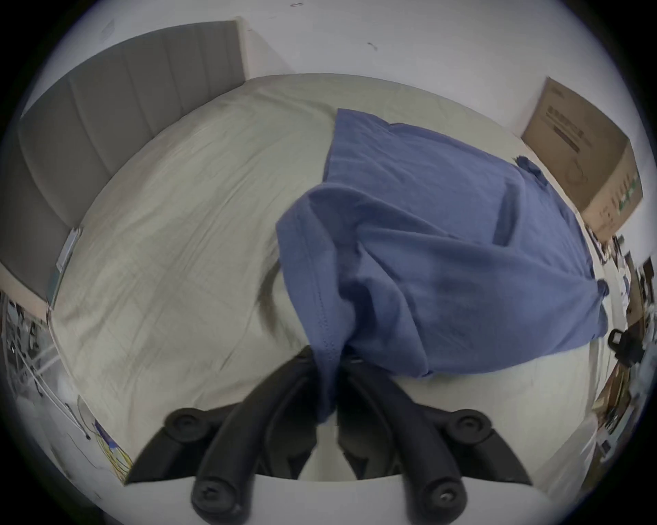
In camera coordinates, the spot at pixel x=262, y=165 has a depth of 8 in.
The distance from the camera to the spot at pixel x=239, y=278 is 5 in.
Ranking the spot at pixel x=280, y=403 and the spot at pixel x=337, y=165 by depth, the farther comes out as the spot at pixel x=337, y=165.
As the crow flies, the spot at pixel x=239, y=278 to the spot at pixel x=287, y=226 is 2 in.
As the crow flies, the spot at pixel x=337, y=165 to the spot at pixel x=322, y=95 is 14 in.
